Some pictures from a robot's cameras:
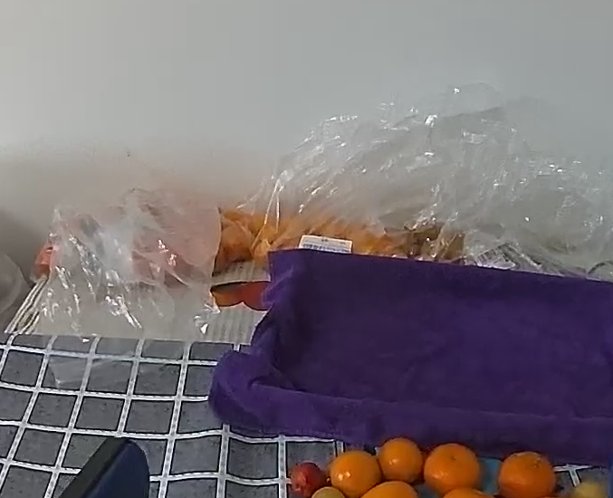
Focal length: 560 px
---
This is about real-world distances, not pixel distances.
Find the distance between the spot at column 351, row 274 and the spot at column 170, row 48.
33 cm
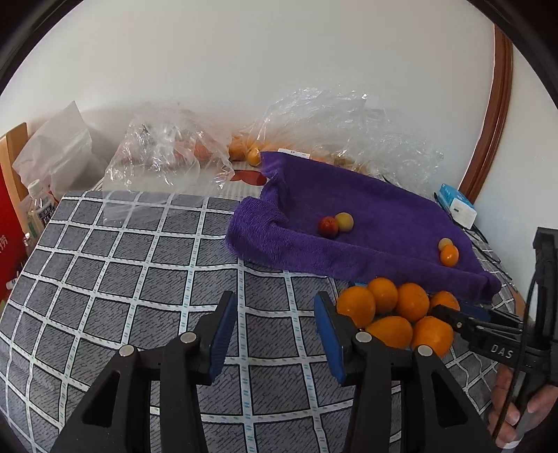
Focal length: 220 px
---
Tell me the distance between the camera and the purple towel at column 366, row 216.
29 cm
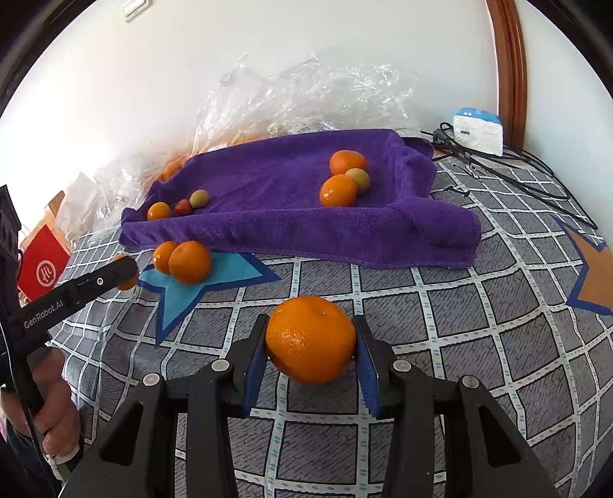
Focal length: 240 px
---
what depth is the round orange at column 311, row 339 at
9 cm
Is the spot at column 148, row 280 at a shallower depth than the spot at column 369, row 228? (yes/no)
no
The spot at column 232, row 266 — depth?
19 cm
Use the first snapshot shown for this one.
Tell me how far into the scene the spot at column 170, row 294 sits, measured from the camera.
50 cm
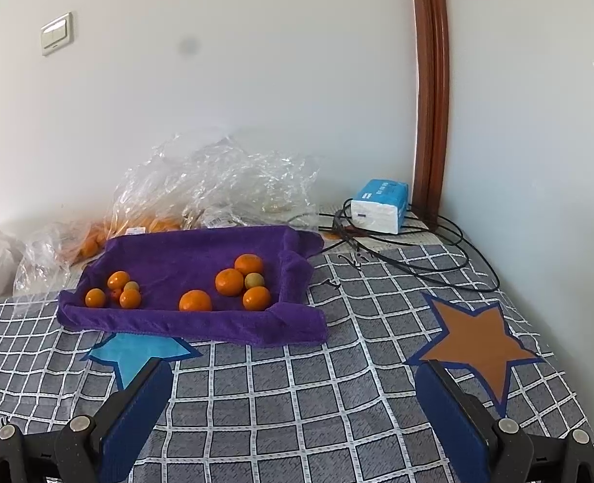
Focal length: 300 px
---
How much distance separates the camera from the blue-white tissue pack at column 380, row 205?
51 cm
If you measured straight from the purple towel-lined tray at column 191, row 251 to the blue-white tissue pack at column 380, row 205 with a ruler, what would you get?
34 cm
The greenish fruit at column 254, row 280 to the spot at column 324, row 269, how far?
11 cm
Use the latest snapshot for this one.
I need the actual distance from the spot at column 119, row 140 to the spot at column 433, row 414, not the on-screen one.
68 cm
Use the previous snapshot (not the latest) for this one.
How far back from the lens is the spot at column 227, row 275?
19 cm
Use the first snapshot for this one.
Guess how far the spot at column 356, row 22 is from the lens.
58 cm
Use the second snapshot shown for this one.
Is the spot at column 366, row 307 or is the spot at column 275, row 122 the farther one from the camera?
the spot at column 275, row 122
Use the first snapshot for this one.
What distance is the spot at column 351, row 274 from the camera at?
54 cm
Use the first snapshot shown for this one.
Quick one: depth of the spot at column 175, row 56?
60 cm
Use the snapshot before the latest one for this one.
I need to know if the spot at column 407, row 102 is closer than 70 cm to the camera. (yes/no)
yes
